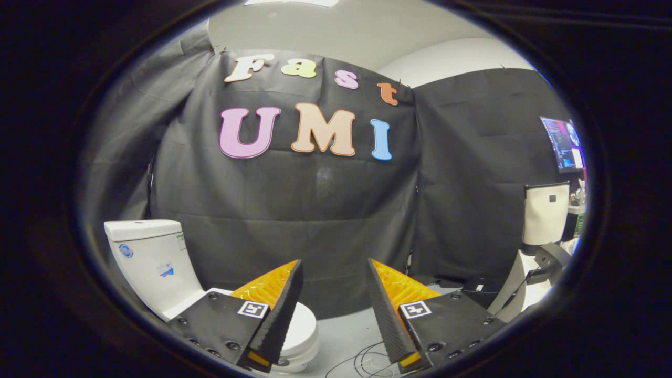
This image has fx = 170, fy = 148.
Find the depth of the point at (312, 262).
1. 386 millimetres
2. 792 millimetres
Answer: 2. 792 millimetres
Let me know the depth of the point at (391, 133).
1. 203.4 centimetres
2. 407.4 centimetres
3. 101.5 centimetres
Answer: 3. 101.5 centimetres
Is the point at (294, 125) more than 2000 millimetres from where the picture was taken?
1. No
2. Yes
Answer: 1. No
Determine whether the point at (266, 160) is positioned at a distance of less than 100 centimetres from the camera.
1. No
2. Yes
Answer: 2. Yes
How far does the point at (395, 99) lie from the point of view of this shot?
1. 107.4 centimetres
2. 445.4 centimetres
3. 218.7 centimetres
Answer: 1. 107.4 centimetres
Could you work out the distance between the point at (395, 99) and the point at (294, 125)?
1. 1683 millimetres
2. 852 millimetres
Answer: 2. 852 millimetres
